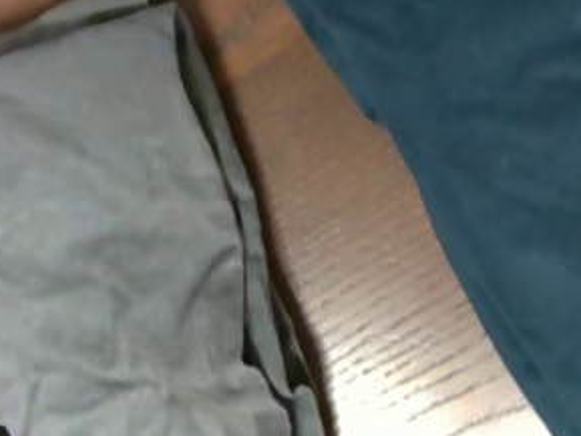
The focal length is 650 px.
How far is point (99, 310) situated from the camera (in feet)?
0.884

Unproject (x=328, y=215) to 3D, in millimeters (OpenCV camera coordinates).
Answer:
(15, -1, 247)

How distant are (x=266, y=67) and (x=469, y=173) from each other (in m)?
0.083

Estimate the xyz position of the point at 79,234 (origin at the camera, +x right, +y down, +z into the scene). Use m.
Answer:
(-0.083, 0.007, 0.265)

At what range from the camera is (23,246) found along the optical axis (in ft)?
0.886

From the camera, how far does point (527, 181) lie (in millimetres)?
228

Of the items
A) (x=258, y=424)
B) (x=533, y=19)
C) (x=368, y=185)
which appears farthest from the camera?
(x=258, y=424)

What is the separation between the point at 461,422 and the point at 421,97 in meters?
0.128

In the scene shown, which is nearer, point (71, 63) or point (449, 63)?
point (449, 63)

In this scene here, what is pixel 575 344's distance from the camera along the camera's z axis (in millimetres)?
234

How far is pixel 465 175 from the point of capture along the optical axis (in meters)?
0.232

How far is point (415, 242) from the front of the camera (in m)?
0.243

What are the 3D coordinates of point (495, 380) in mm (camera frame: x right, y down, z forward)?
(80, 63, 247)

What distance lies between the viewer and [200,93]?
244 millimetres

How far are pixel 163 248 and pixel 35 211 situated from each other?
0.055m

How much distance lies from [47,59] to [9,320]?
0.108 metres

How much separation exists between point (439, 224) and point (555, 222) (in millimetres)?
41

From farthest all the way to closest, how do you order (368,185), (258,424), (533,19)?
1. (258,424)
2. (368,185)
3. (533,19)

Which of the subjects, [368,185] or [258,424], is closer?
[368,185]

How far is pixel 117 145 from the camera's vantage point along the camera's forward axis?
253 millimetres

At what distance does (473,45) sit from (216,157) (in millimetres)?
101

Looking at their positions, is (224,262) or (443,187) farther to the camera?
(224,262)

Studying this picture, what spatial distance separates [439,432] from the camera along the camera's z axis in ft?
0.834
